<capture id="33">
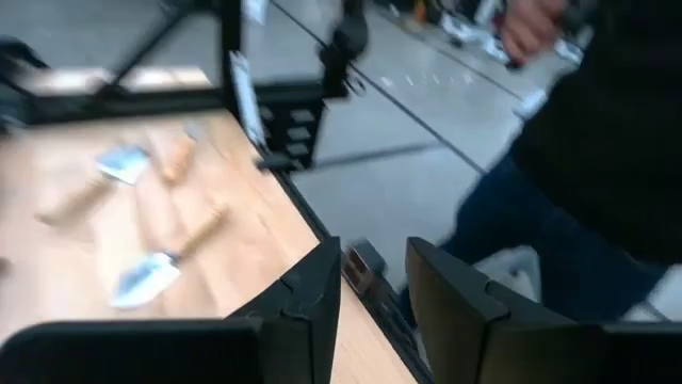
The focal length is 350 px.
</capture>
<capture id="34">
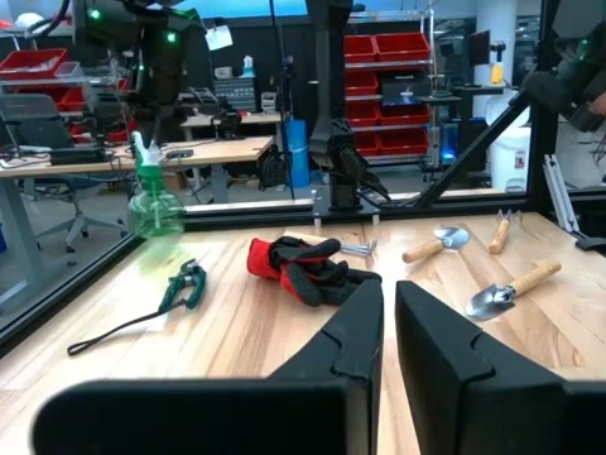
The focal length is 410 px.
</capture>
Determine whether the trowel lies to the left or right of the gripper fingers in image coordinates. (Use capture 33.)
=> left
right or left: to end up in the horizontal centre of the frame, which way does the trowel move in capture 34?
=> left
